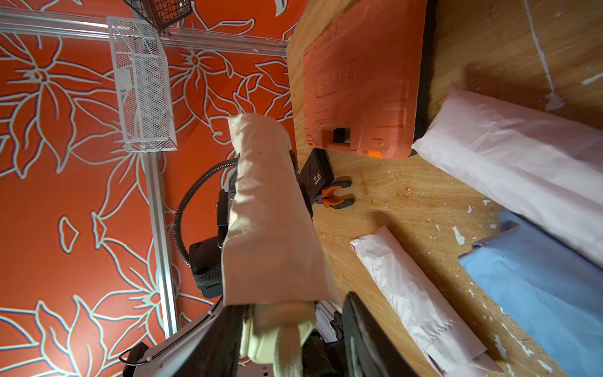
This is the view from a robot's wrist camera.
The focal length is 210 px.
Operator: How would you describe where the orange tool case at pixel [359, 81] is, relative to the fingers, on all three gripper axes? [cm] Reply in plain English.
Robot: 8.8 cm to the right, 7.5 cm up and 26.3 cm forward in the hand's frame.
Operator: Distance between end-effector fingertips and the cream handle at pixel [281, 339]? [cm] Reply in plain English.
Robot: Close to 1.6 cm.
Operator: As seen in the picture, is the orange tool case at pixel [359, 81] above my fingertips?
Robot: Yes.
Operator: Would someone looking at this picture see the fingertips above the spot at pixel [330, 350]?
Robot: Yes.
